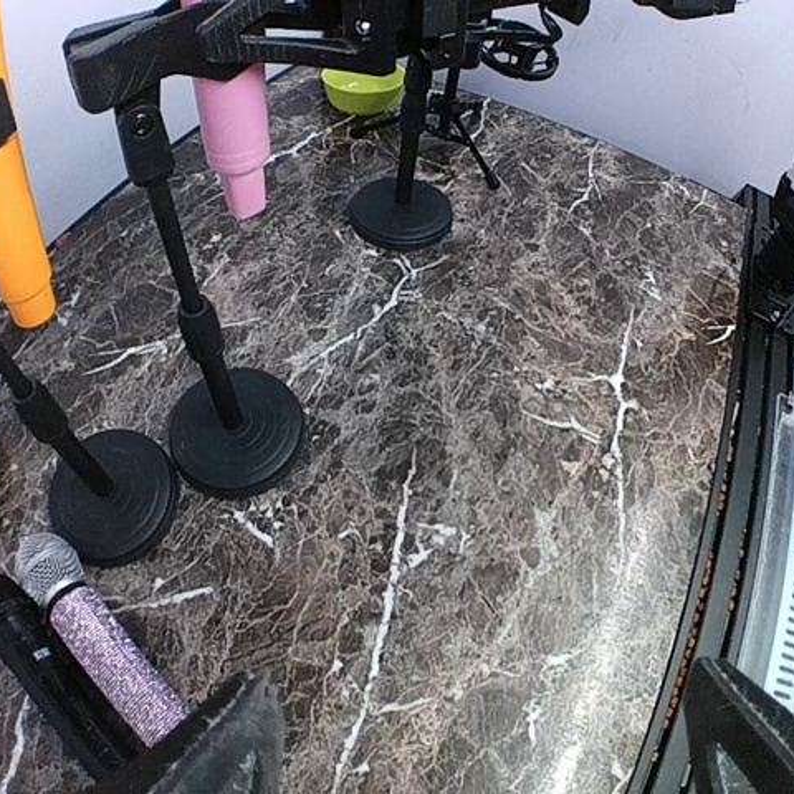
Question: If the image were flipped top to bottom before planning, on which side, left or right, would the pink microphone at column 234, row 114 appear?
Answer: left

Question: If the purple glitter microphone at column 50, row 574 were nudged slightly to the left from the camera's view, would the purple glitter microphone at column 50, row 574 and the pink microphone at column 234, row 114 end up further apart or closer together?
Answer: further apart

